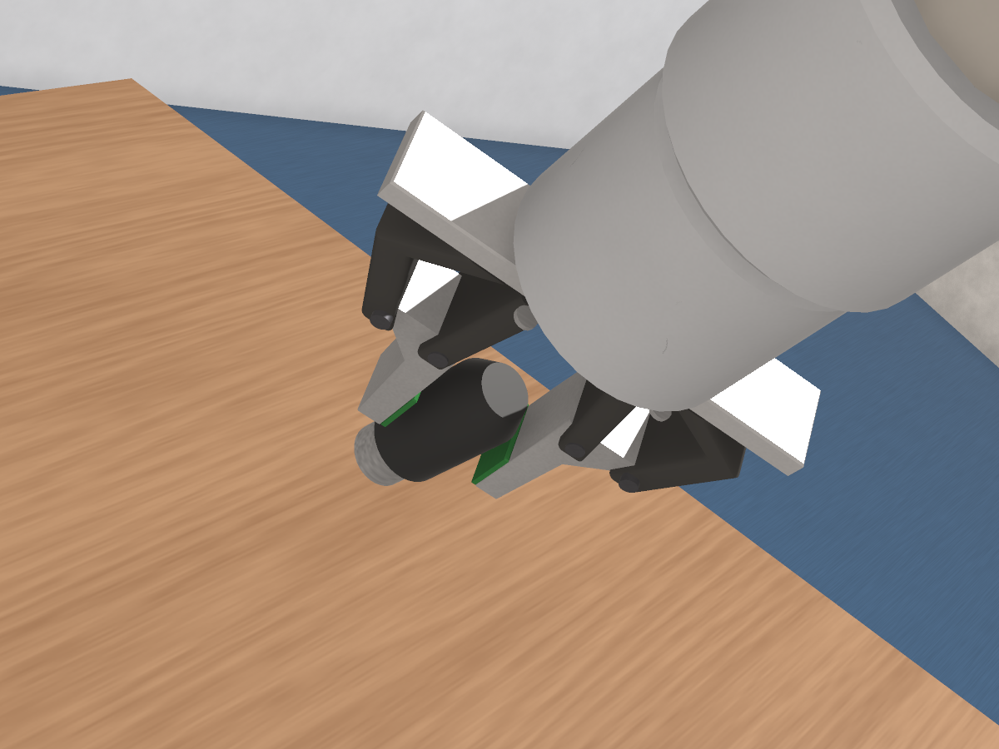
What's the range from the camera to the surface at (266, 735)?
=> 49.9 centimetres
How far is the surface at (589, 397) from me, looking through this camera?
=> 40.4 centimetres
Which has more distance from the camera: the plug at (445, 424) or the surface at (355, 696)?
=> The surface at (355, 696)
